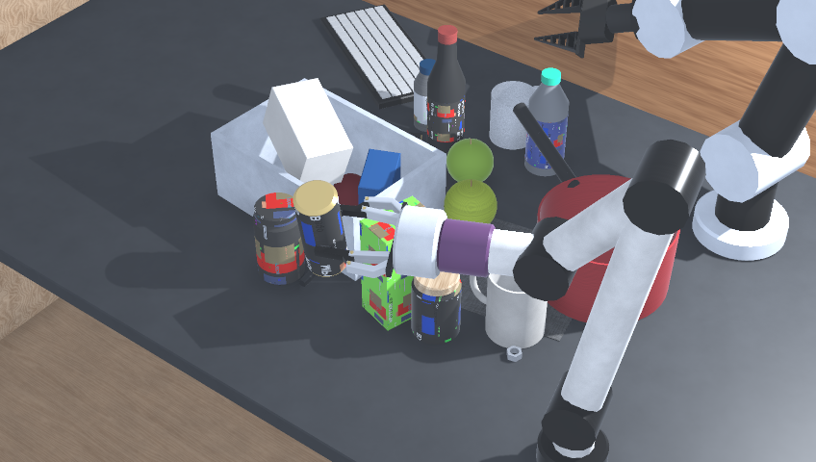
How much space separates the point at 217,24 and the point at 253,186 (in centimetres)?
58.5

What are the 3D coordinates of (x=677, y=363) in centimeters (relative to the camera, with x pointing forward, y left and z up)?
(181.0, -36.8, -18.1)

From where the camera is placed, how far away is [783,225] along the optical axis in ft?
6.485

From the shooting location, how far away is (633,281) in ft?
4.674

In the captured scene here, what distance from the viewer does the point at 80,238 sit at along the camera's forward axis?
2.011 m

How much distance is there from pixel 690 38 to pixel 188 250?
81.9 cm

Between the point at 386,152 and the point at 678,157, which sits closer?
the point at 678,157

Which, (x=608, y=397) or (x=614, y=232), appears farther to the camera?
(x=608, y=397)

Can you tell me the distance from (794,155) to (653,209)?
0.638 m

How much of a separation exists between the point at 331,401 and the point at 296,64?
81.3 cm

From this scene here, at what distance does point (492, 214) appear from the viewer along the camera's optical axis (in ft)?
6.522

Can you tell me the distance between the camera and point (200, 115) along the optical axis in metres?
2.255

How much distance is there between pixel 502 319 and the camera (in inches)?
70.86

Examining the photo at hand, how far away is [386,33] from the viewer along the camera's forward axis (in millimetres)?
2422

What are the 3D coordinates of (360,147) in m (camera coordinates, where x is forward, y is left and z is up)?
(2.095, 0.075, 0.132)

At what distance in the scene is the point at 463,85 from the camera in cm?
207.6

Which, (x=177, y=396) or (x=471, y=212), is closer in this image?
(x=471, y=212)

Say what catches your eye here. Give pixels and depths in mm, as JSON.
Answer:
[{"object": "bottle", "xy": [446, 93], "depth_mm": 2067}, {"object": "can", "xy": [319, 224], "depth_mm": 1553}]
